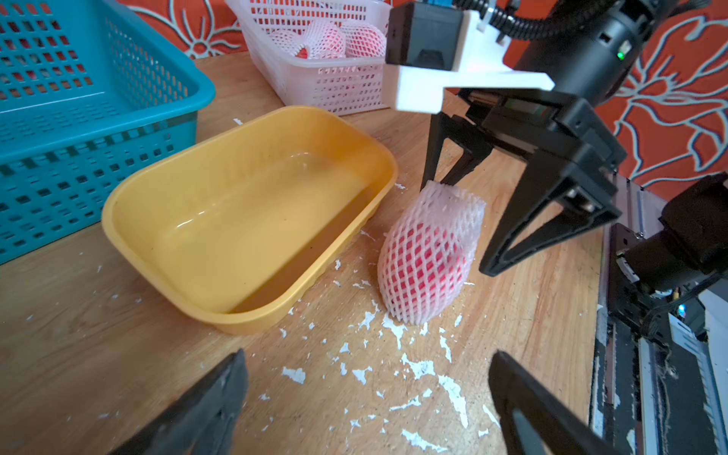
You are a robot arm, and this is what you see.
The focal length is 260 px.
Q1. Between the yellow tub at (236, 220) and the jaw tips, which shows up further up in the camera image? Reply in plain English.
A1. In the camera image, the yellow tub at (236, 220) appears further up.

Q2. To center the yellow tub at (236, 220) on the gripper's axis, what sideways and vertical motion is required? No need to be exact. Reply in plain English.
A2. Move 14 cm to the left and 3 cm down.

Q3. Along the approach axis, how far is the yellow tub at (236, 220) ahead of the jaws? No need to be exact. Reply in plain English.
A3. It's 18 cm.

